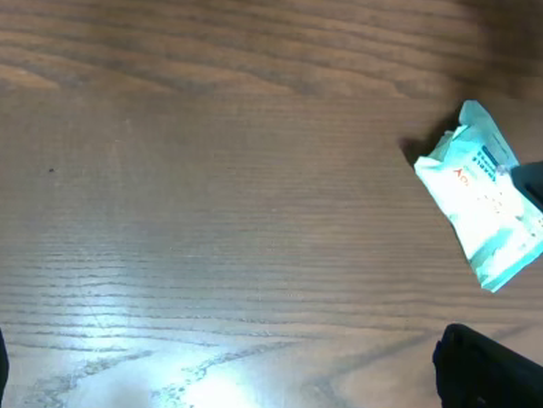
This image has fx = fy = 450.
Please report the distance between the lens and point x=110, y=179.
294 mm
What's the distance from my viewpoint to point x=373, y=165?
345 mm
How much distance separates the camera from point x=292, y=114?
325 mm
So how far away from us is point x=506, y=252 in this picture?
364 mm
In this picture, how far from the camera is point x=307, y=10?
322 mm
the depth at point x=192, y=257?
314 mm
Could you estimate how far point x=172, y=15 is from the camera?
296 mm
